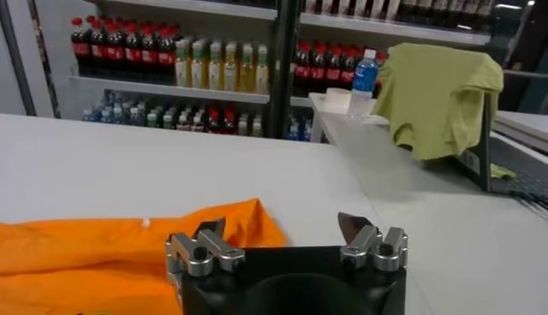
- Tell me whether the point at (193, 149) is closer to the camera than the point at (527, 158). Answer yes or no.
- yes
- Straight-line distance, the point at (527, 158) to the point at (66, 175)? Tell me briefly.
- approx 95.4 centimeters
- I want to know how far the point at (50, 222) is from the point at (319, 16). Tell me briefly.
- I'd say 114.4 centimeters.
- Check whether the distance from the camera to the point at (66, 175) exceeds 30 centimeters. Answer yes or no.
- yes
- What's the difference between how far the point at (337, 118) is and how far the point at (50, 222) is from the camera? Tell me briefly.
- 55.6 centimeters.
